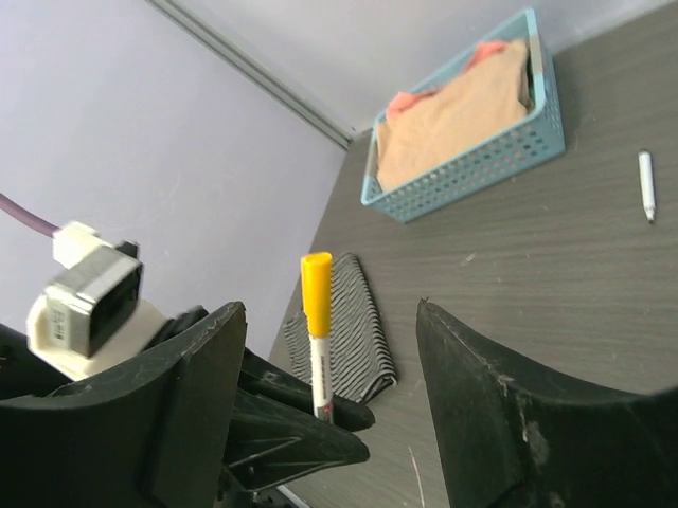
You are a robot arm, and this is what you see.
Looking down the gripper's axis, the fingertips are behind the white pen at column 643, row 158 by twenty-seven centimetres.
From the fingertips, the distance to the yellow cap comes to three centimetres.
Measured left/right from the fingertips, the white pen at column 643, row 158 sits thirty-two centimetres to the right.
